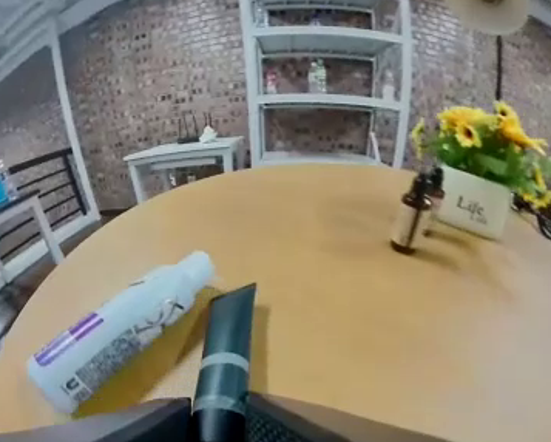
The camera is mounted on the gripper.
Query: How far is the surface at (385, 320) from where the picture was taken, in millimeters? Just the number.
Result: 157
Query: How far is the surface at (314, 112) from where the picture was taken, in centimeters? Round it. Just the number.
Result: 212
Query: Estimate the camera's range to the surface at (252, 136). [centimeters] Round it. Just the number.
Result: 158
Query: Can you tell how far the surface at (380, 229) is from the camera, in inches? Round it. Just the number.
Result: 12
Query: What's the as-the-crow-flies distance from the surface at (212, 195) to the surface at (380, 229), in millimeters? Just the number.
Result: 293
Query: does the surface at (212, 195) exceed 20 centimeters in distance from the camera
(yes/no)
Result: yes
